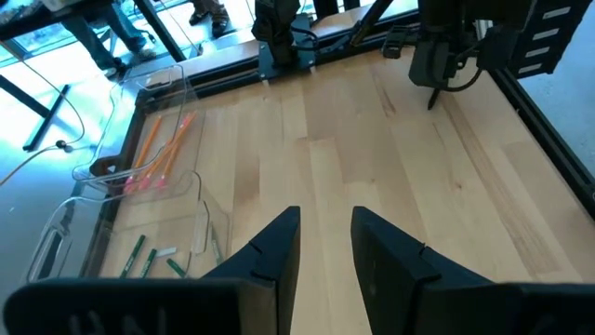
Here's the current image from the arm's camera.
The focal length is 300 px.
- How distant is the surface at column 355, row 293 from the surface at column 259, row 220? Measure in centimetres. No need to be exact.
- Around 18 cm.
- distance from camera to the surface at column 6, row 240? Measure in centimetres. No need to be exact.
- Somewhere near 190 cm.
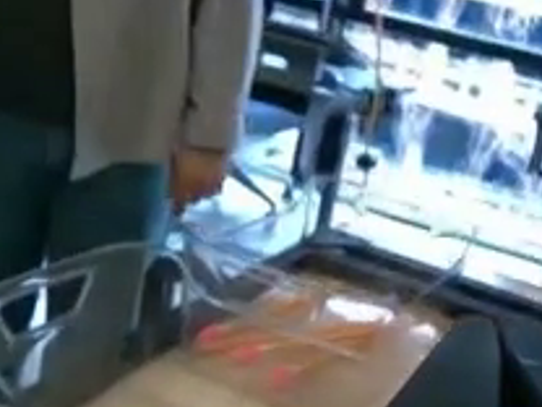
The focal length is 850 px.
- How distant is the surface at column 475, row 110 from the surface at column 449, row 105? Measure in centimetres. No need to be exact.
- Around 11 cm.
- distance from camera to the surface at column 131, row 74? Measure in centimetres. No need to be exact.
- Somewhere near 107 cm.
